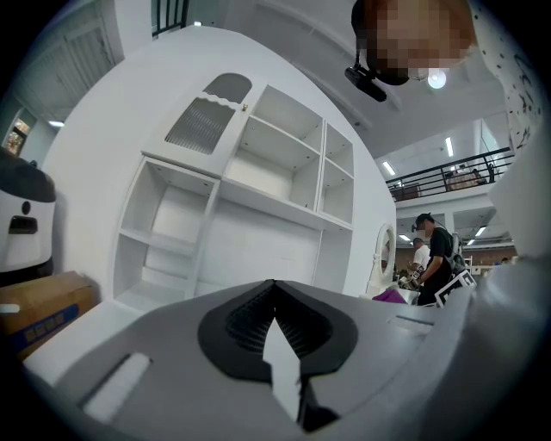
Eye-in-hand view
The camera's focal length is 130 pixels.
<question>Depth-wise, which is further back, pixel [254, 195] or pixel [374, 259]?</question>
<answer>pixel [374, 259]</answer>
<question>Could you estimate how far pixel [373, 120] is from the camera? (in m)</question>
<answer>3.416</answer>
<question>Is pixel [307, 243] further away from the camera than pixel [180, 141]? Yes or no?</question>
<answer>yes</answer>
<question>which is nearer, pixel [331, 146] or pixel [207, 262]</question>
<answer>pixel [207, 262]</answer>
